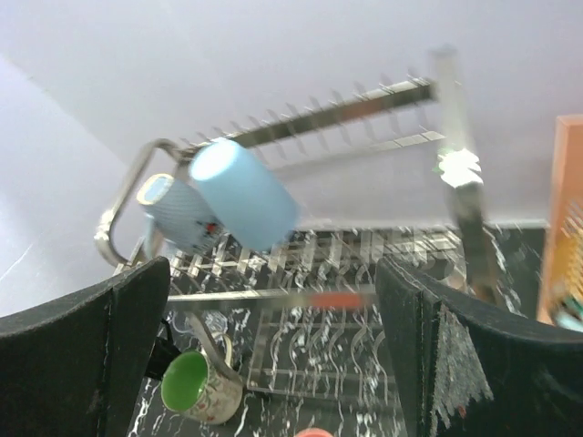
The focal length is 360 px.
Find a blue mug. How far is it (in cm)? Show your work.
Pixel: (243, 193)
Edges: (203, 148), (283, 239)
Apparent span = √((283 − 203)² + (239 − 148)²) = 121 px
Actual span ≈ 12.1 cm
Distance from the camera = focal length × actual span / apparent span = 360 × 12.1 / 121 = 36.0 cm
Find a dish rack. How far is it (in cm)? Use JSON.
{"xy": [296, 322], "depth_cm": 70.6}
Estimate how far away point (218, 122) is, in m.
0.673
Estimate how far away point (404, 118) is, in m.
0.550
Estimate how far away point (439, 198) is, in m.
0.661
